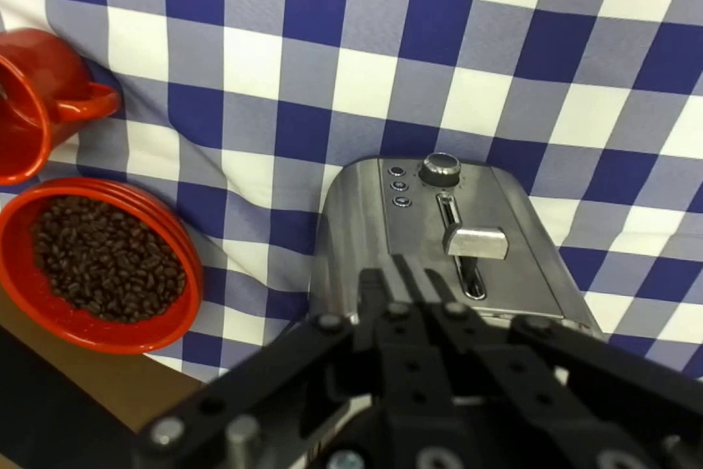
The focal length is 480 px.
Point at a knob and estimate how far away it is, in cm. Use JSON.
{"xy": [441, 165], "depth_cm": 31.7}
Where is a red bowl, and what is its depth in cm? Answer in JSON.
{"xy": [112, 337], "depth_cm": 41.7}
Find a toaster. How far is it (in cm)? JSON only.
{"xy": [435, 210], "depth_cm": 29.8}
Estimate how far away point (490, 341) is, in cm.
11.4
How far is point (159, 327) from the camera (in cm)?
41.3
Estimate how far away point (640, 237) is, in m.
0.39
